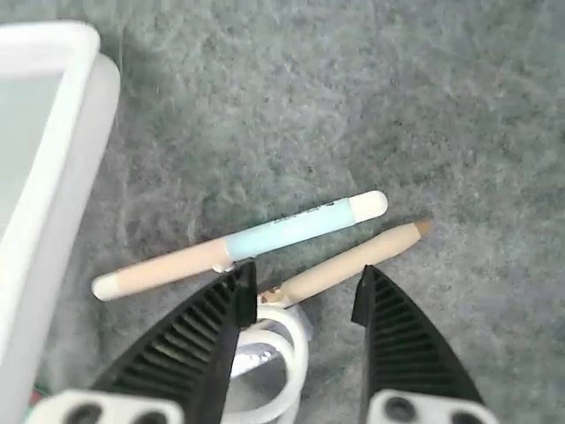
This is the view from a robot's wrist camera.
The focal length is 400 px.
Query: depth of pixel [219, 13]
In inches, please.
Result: 7.0 inches
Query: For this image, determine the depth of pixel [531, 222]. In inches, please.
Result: 6.5 inches
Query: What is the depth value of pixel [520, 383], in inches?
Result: 6.7 inches
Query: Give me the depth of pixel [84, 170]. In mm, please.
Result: 169 millimeters
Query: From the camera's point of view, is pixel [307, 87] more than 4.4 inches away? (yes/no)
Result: yes
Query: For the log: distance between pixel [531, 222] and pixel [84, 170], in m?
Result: 0.187 meters
